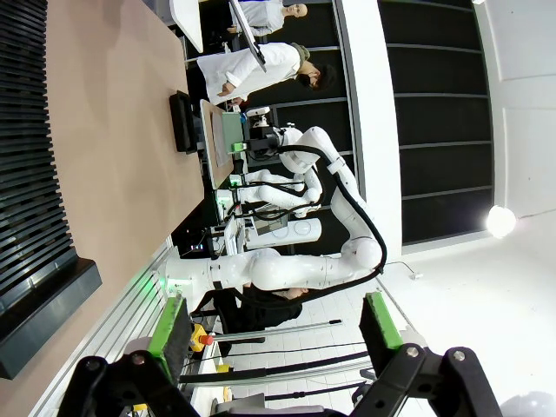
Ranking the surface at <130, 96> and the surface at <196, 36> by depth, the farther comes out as the surface at <196, 36>.
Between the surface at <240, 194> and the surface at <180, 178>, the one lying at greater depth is the surface at <240, 194>.
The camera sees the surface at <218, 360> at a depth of 1.3 meters.
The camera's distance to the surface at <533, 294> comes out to 3.1 meters.
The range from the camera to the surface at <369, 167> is 4.7 meters.
